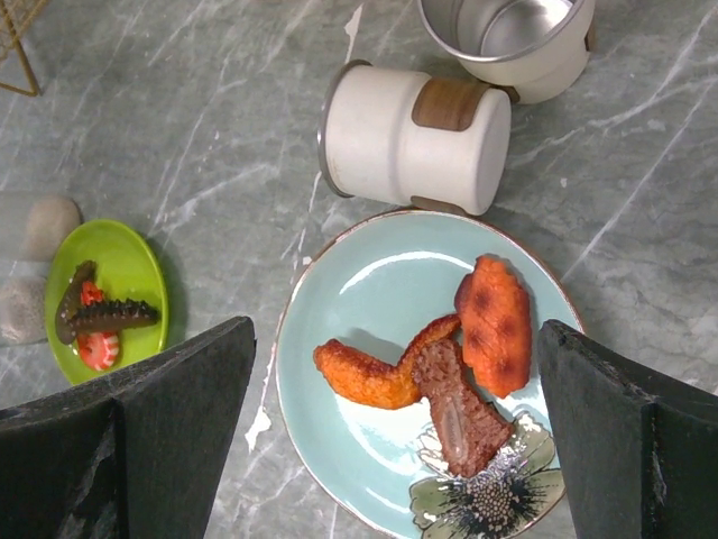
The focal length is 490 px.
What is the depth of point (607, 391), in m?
0.09
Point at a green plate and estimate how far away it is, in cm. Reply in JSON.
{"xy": [102, 241], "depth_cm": 41.3}
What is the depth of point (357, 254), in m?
0.31
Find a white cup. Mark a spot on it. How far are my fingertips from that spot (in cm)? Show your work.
Where the fingertips would meet: at (394, 328), depth: about 14.9 cm
White cup: at (413, 126), depth: about 23.6 cm
Ahead = object depth - fingertip depth = 23.6 - 14.9 = 8.7 cm
Right of the fingertips: about 0.6 cm
Down from the fingertips: about -8.7 cm
Total distance = sqrt(ahead^2 + right^2 + down^2) = sqrt(8.7^2 + 0.6^2 + (-8.7)^2) = 12.3 cm
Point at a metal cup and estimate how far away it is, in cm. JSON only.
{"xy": [518, 64], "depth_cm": 21.3}
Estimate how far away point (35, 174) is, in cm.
46.8
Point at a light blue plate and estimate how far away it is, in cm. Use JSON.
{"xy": [376, 286], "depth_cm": 30.9}
